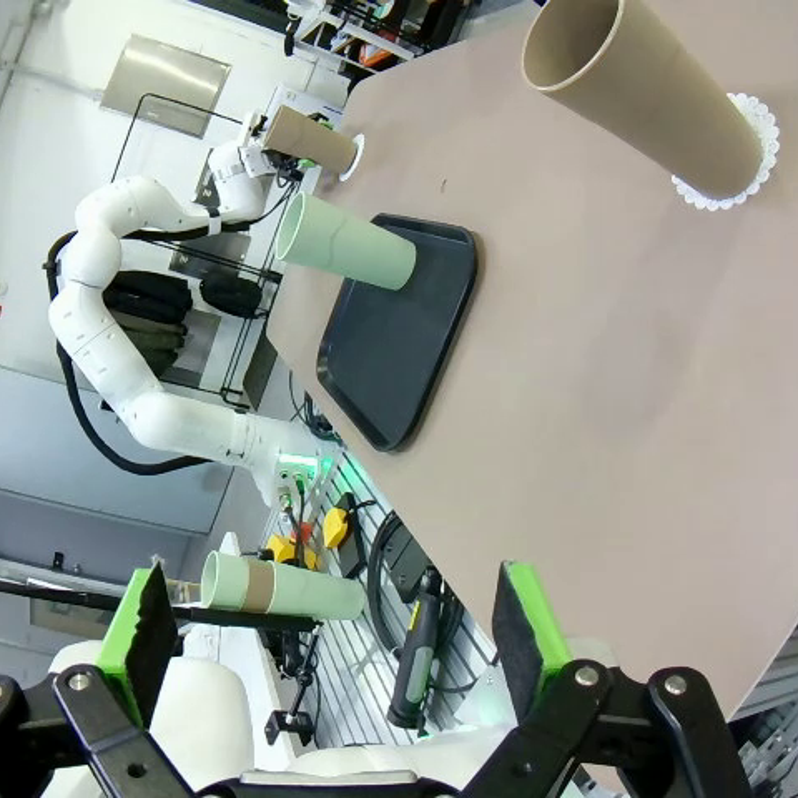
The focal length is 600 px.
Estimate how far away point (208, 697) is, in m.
0.444
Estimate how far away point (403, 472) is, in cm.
63.9
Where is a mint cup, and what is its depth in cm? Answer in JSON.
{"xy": [320, 236], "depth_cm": 66.5}
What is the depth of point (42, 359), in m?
4.379
